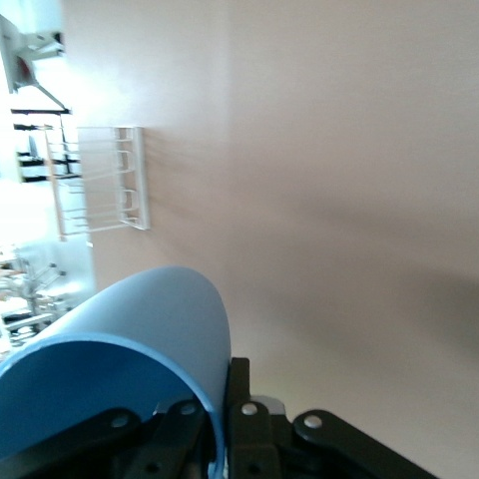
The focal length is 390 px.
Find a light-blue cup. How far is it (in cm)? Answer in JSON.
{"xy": [145, 344], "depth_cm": 10.7}
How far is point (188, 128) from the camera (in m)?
0.656
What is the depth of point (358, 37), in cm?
38.7
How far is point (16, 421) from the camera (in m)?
0.130
